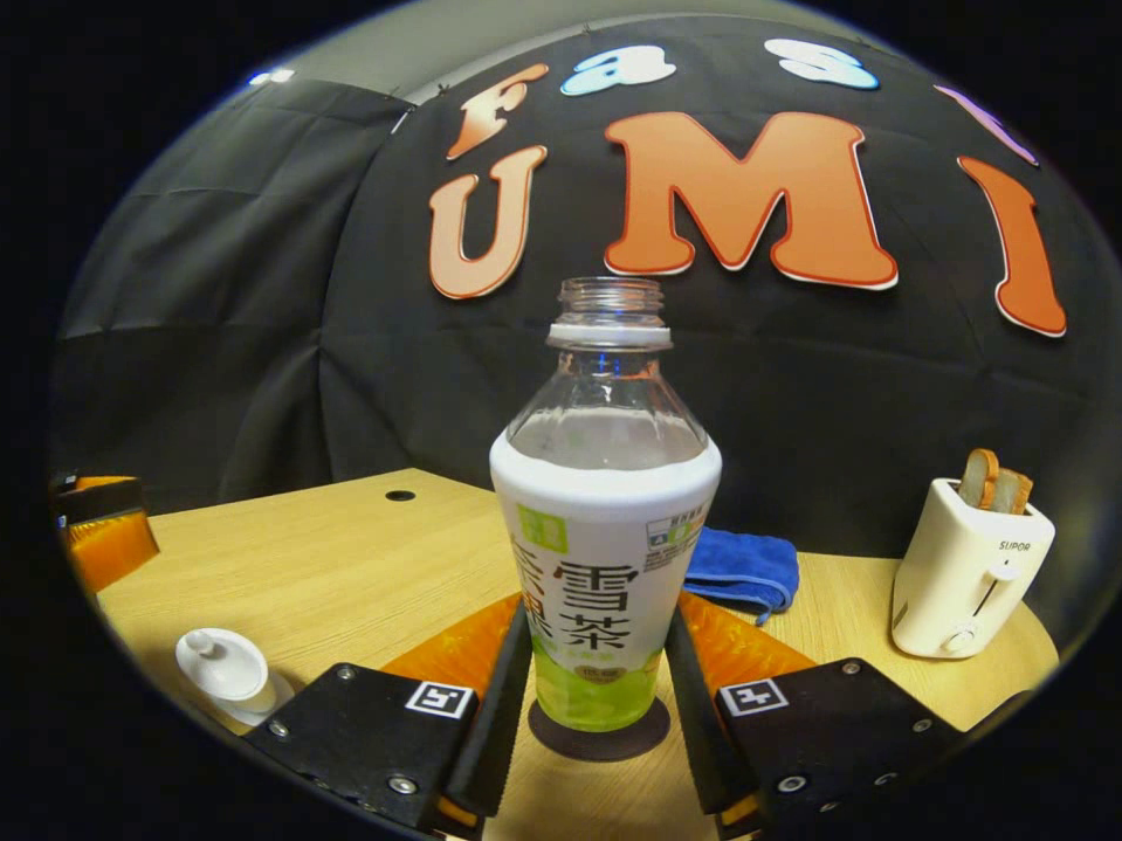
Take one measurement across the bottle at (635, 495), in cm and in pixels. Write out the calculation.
True size ~ 5.2 cm
Edges: (506, 522), (719, 478)
Apparent size = sqrt((719 - 506)**2 + (522 - 478)**2) = 217 px
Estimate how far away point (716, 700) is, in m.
0.06
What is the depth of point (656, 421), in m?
0.09
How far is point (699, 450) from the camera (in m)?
0.09
